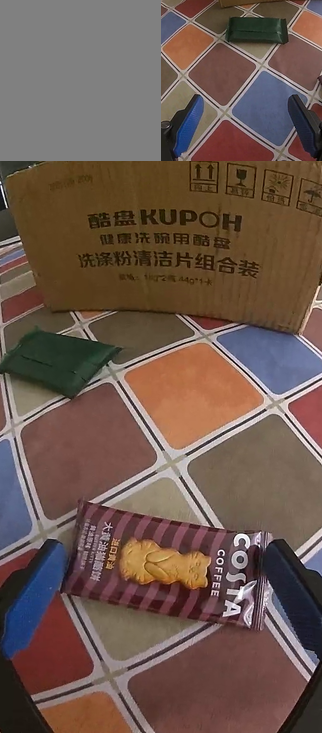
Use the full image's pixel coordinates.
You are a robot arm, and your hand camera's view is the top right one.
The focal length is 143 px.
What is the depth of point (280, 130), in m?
0.137
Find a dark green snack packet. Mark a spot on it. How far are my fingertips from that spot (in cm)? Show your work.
Where the fingertips would meet: at (245, 96), depth ≈ 13.1 cm
Dark green snack packet: at (256, 32), depth ≈ 20.1 cm
Forward = object depth − fingertip depth = 20.1 − 13.1 = 7.0 cm
Right of the fingertips ≈ 1.6 cm
Down from the fingertips ≈ -7.3 cm
Total distance = √(forward² + right² + down²) = √(7.0² + 1.6² + (-7.3)²) = 10.2 cm
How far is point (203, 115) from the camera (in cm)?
15.0
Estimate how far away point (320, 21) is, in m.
0.223
